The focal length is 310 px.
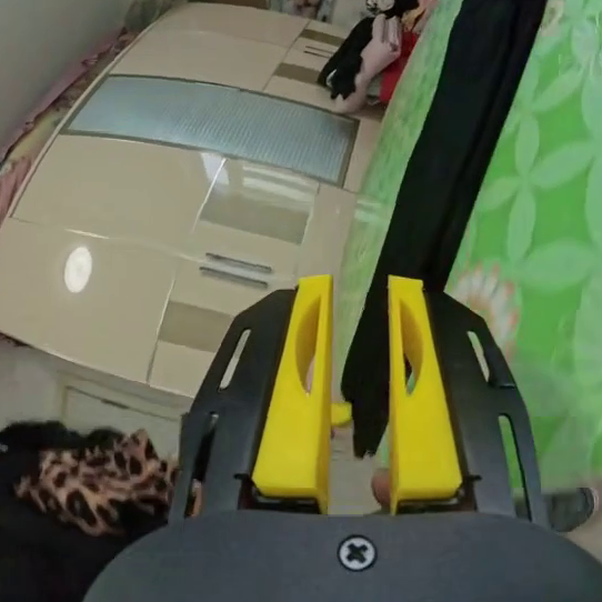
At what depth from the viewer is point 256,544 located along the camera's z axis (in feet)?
0.147

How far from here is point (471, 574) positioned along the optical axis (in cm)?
3.3

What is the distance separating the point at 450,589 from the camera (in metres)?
0.032

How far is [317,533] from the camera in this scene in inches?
1.76

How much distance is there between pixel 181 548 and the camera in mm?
45

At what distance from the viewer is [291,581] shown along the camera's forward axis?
3.9 cm

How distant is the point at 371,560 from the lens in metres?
0.040

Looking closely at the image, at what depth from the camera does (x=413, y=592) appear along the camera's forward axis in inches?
1.33

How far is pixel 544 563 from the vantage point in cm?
3.0

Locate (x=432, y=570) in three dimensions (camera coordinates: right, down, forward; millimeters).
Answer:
(19, 44, 36)
